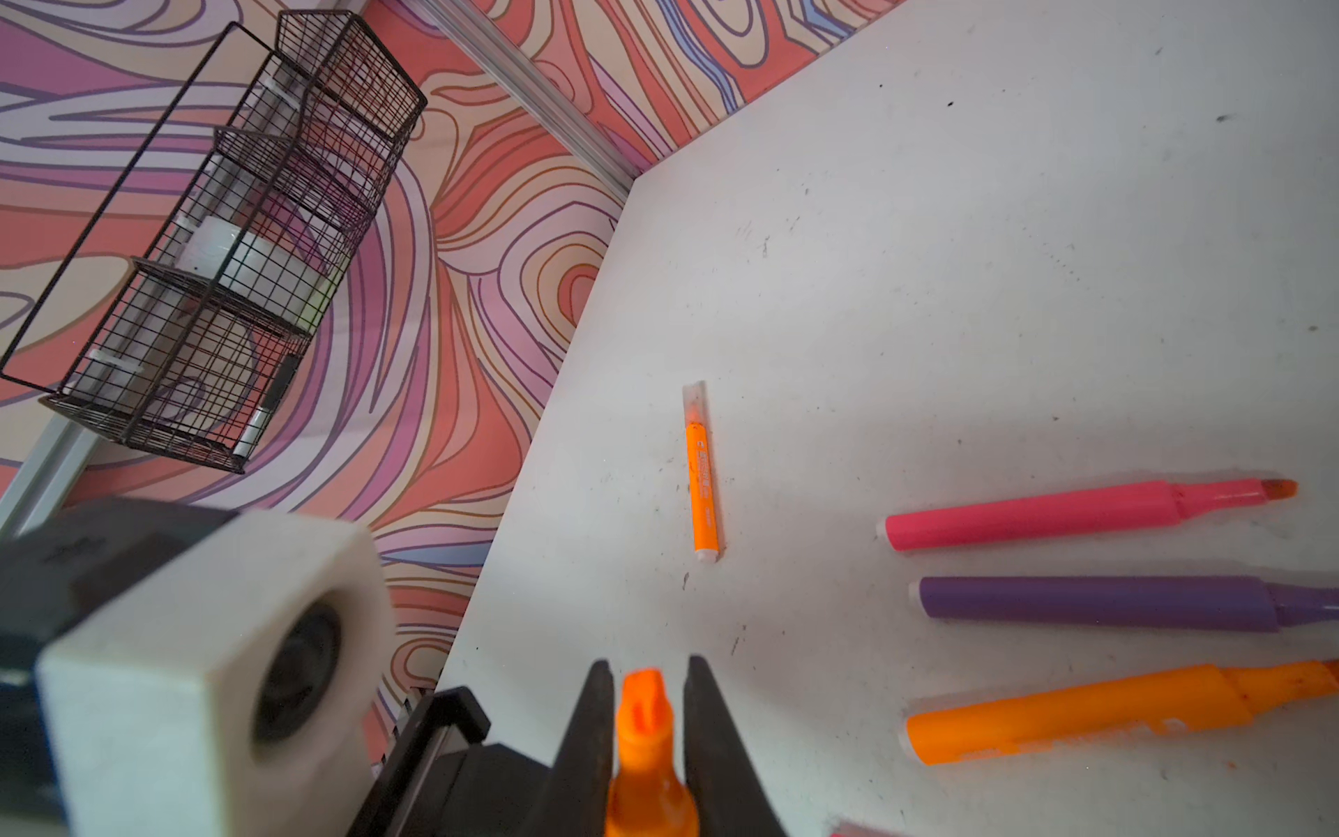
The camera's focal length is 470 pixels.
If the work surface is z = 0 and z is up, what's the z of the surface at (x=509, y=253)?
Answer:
It's 10.4 centimeters up.
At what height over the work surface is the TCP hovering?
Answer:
The tips are 16.6 centimeters up.
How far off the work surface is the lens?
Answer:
The camera is at 23.8 centimeters.
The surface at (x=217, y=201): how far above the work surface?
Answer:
It's 36.6 centimeters up.
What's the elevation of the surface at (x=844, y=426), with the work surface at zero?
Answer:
It's 0.0 centimeters up.
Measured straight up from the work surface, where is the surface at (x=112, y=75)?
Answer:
Its height is 47.2 centimeters.
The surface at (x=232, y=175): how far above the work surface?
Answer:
Its height is 36.7 centimeters.
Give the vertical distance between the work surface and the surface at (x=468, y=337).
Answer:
It's 10.7 centimeters up.
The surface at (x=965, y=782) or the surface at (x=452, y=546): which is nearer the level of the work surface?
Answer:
The surface at (x=965, y=782) is lower.
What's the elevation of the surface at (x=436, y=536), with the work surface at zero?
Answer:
It's 4.3 centimeters up.
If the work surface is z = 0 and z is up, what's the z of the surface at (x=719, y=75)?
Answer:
Its height is 2.7 centimeters.
